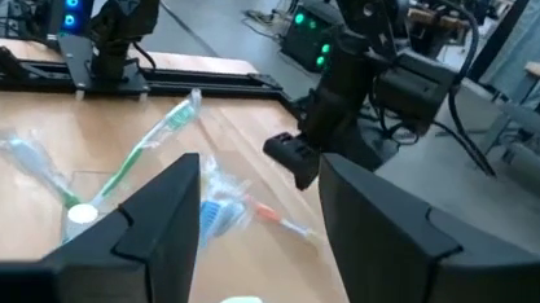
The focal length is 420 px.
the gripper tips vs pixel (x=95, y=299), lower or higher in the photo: higher
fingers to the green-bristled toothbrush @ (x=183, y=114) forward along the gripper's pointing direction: 269 mm
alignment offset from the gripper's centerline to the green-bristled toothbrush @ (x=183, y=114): left 51 mm, down 96 mm
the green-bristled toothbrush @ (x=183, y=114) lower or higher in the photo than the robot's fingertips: higher
